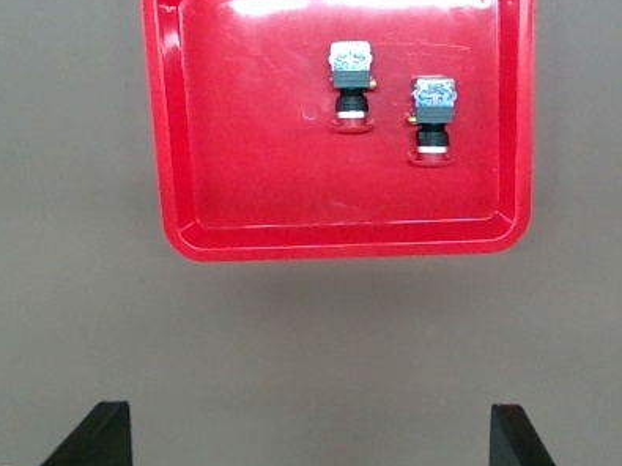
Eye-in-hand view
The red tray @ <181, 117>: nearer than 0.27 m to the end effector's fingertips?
No

